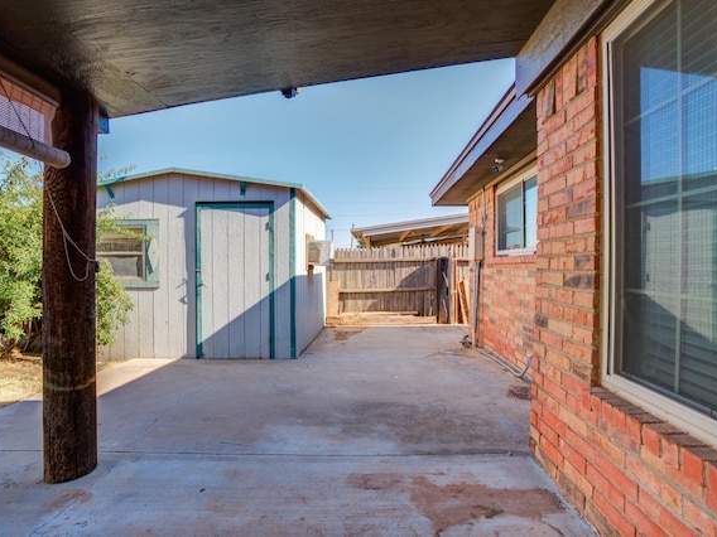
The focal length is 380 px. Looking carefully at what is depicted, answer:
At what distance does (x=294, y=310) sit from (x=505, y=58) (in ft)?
12.7

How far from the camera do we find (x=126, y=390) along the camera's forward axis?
376 centimetres

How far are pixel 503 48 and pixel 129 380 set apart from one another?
459 centimetres

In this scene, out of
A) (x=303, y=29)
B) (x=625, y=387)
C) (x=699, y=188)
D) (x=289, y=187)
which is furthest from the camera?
(x=289, y=187)

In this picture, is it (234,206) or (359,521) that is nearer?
(359,521)

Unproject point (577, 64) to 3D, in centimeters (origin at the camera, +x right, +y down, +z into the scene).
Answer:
(105, -98, 181)

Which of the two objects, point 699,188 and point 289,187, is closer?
point 699,188

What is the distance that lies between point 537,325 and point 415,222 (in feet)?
29.0

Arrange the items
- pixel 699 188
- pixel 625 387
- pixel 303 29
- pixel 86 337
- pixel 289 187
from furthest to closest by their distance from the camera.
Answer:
1. pixel 289 187
2. pixel 86 337
3. pixel 303 29
4. pixel 625 387
5. pixel 699 188

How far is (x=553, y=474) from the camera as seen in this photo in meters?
2.01

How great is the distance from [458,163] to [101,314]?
185 inches

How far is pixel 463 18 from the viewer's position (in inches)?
71.4

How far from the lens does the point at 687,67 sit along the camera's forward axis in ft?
4.30

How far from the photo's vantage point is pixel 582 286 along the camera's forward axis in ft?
5.75

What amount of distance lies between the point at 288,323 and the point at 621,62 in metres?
4.43

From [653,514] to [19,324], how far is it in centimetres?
573

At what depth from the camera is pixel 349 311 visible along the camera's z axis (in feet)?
30.7

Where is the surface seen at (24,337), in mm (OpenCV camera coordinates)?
(-4291, 886, 4850)

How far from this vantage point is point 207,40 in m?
1.84

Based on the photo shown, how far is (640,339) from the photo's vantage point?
1525mm

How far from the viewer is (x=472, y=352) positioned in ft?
17.5

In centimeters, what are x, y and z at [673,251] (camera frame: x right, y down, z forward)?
(114, -6, 137)

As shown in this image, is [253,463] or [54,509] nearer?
[54,509]
